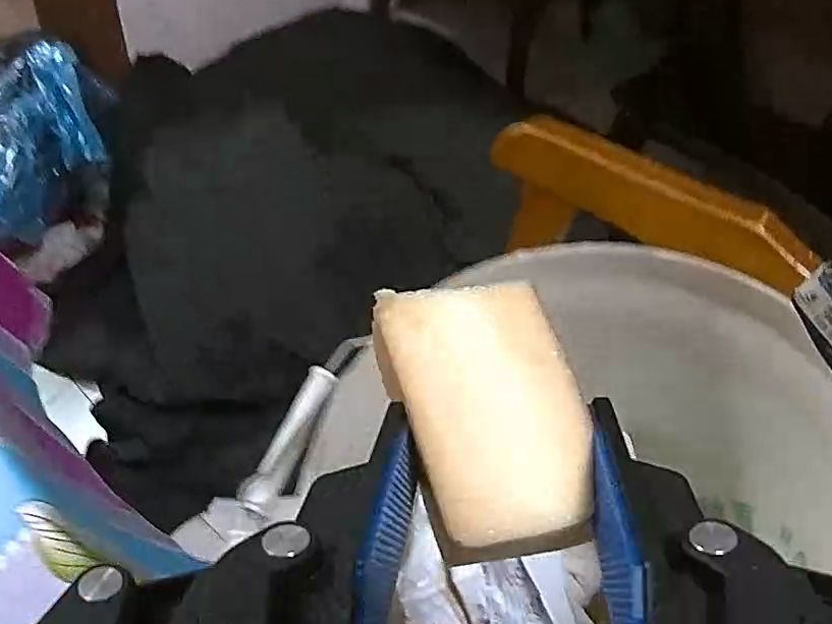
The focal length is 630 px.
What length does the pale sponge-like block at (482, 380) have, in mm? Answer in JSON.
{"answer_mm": 52}

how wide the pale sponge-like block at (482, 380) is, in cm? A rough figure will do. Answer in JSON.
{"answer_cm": 3}

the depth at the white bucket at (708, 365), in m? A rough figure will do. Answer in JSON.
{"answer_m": 0.30}

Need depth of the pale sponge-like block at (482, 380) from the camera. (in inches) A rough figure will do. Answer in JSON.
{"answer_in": 4}

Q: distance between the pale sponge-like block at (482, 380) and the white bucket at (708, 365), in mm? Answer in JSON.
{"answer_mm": 219}

